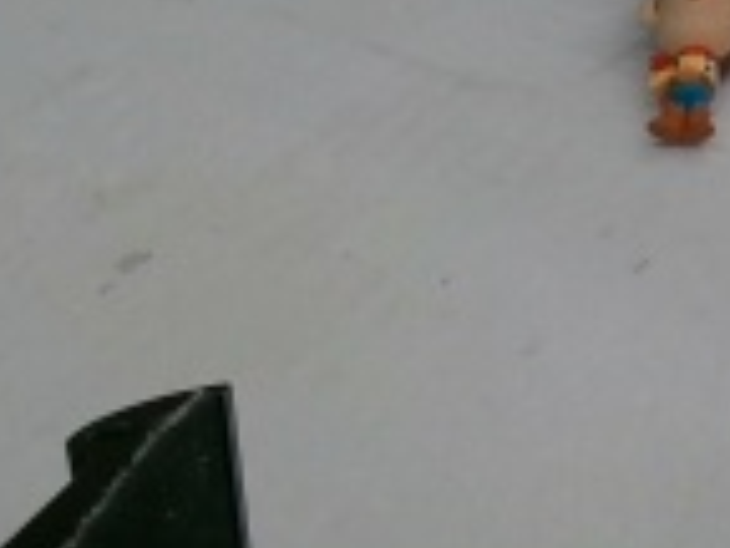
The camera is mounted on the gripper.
distance camera the surface at (722, 205)
[a] 242mm [b] 72mm [c] 132mm
a
depth check: the surface at (600, 433) vs the surface at (291, 312), which is farther
[a] the surface at (600, 433) [b] the surface at (291, 312)
b
Give me the range from the camera to the surface at (276, 362).
[a] 124mm [b] 243mm
b
Please report the distance between the lens and the surface at (539, 540).
[a] 271mm [b] 188mm
b
Give me the depth of the surface at (7, 220).
[a] 316mm [b] 456mm
a
Determine whether the surface at (316, 235) is positioned at a distance of less than 200mm from the camera.
[a] Yes [b] No
b
